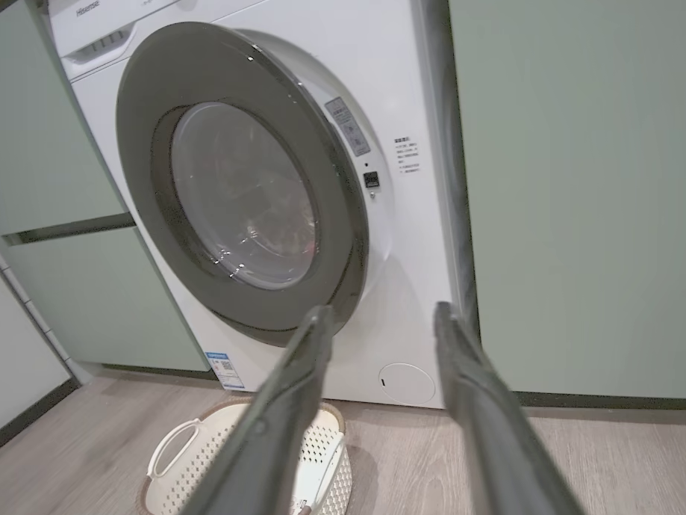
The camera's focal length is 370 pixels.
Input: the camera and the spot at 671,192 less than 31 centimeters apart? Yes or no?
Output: No.
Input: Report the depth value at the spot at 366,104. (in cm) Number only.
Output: 48.6
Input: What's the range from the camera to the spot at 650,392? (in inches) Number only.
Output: 21.0
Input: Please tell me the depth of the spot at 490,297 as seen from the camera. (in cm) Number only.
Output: 55.7
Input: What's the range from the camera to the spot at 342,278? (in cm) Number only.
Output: 57.8
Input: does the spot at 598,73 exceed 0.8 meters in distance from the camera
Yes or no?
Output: No.
